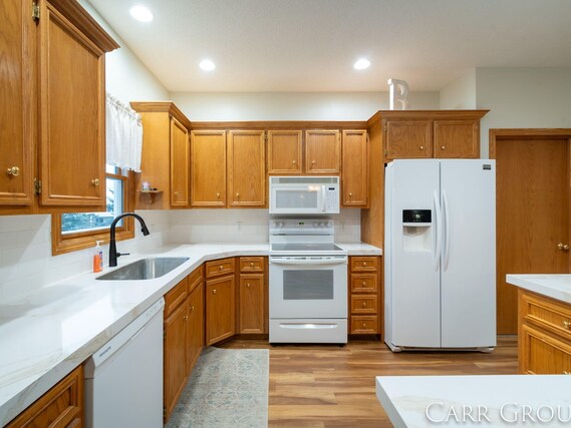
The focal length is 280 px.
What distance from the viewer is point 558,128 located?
296 cm

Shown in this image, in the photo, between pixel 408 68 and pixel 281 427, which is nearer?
pixel 281 427

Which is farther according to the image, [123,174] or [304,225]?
[304,225]

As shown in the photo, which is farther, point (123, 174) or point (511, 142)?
point (511, 142)

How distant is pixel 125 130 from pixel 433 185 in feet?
8.83

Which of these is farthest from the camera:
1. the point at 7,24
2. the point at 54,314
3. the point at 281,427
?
the point at 281,427

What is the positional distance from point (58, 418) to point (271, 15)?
8.03 ft

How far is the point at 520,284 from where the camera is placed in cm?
164

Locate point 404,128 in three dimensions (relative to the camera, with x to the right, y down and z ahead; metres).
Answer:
(1.20, -0.86, 2.84)

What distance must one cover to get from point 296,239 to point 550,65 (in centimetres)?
315

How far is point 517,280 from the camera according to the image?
5.48 feet

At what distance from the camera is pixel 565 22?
2.25 m

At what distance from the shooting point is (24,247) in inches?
53.1

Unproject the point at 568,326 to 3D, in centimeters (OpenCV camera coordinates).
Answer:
(135, 54, 139)

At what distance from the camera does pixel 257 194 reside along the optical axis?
3.13 metres

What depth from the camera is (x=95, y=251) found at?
182 cm

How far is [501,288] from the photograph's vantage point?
120 inches

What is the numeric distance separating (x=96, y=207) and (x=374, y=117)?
2.65 m

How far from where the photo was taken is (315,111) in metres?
3.41

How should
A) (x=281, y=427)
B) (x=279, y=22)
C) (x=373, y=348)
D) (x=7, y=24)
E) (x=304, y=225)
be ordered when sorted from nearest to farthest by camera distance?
(x=7, y=24), (x=281, y=427), (x=279, y=22), (x=373, y=348), (x=304, y=225)

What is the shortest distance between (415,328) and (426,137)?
186 centimetres

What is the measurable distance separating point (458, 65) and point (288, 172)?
201cm

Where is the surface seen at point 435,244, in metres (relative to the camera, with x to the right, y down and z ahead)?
(1.35, 0.27, 2.58)
